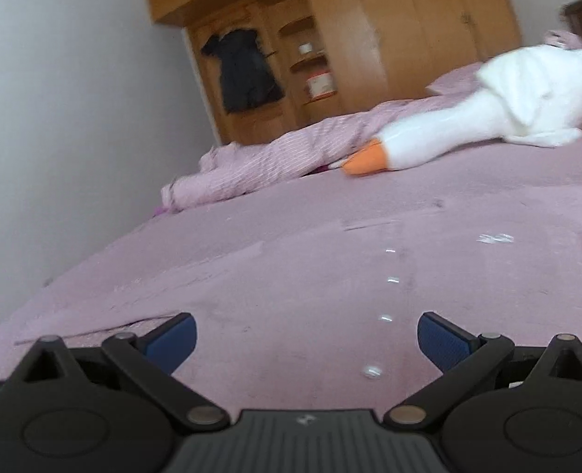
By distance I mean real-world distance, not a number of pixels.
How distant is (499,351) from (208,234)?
71.0 cm

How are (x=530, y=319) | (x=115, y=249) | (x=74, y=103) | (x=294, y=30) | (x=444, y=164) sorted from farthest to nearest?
1. (x=294, y=30)
2. (x=74, y=103)
3. (x=115, y=249)
4. (x=444, y=164)
5. (x=530, y=319)

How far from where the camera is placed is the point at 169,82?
2.957 m

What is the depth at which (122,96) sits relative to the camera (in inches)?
93.55

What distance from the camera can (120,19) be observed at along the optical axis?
2.341 metres

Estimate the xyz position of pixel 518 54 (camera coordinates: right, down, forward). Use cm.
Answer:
(58.4, -47.6, 66.5)

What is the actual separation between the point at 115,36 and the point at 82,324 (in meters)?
2.821

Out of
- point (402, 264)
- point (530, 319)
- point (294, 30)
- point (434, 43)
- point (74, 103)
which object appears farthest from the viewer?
point (294, 30)

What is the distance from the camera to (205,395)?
0.827 feet

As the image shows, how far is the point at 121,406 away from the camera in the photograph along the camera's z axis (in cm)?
5.5

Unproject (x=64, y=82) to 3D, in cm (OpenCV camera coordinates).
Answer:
(-157.8, -104.8, 184.4)

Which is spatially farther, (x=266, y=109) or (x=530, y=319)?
(x=266, y=109)

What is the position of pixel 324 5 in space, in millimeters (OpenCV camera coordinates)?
(242, -1841, 2317)

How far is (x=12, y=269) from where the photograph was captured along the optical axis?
144.5 centimetres

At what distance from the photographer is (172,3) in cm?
262.5

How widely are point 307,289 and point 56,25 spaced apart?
105.71 inches

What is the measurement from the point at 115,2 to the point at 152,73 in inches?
32.11

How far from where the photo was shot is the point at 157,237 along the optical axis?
888 mm

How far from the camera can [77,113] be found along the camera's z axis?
196.3 centimetres

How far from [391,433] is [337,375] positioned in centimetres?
19.8

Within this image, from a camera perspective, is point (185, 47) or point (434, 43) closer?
point (434, 43)

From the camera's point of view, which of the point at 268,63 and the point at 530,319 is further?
the point at 268,63

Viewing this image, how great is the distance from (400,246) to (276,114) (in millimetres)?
3200
